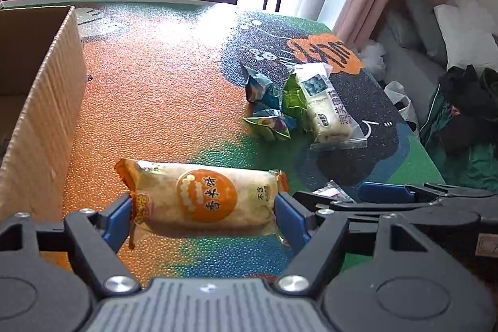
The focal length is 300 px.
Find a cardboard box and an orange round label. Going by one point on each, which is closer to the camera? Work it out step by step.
Cardboard box: at (8, 73), depth ≈ 23.0 cm
Orange round label: at (207, 194), depth ≈ 13.7 cm
Comparison: 13.7 < 23.0
Closer: orange round label
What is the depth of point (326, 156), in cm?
28.8
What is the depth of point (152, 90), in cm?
30.4
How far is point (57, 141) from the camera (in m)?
0.167
